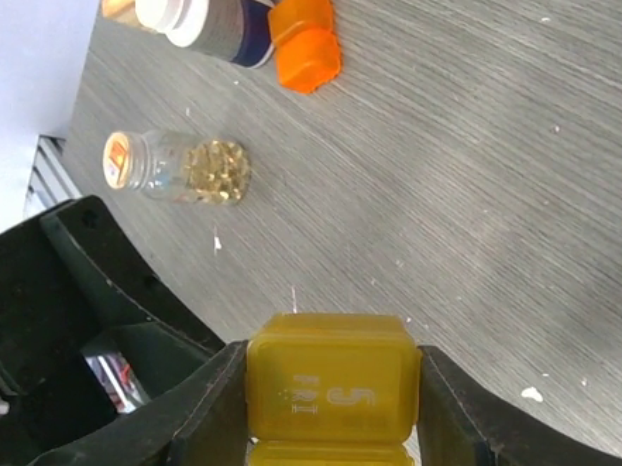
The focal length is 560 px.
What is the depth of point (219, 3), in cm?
35.3
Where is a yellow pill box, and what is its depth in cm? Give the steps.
Position in the image: (329, 377)
Opposite edges: (246, 375), (417, 380)
Span in the image = √((417 - 246)² + (380 - 375)²) = 171 px
Actual span ≈ 4.0 cm
Depth = focal length · actual span / span in the image = 560 · 4.0 / 171 = 13.1 cm
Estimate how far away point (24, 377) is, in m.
0.185
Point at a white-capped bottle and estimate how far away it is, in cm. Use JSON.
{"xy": [206, 14], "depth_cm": 35.0}
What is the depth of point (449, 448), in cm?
10.1
